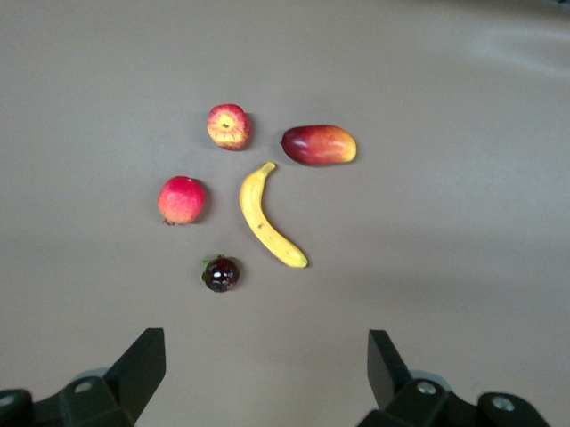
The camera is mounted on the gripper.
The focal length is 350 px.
(1) Range to the spot at (507, 218)? Report lengths in centimetres. Answer in JSON.
Solution: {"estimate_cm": 59.7}
(2) distance camera the spot at (544, 363)
Report lengths in centimetres. Answer in JSON.
Solution: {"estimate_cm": 61.7}
(3) is the camera less than 20 centimeters away from the spot at (174, 42)
Answer in JSON.
Solution: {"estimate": false}
(4) What's the z-distance of the spot at (152, 140) from the camera? Report lengths in centimetres. Answer in JSON.
Solution: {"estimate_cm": 61.4}
(5) Depth to the spot at (315, 120), please. Report lengths in centimetres. Answer in JSON.
Solution: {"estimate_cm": 59.8}
(6) What's the depth of the spot at (281, 124) in this frame? Report lengths in centimetres. Answer in JSON.
Solution: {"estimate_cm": 60.2}
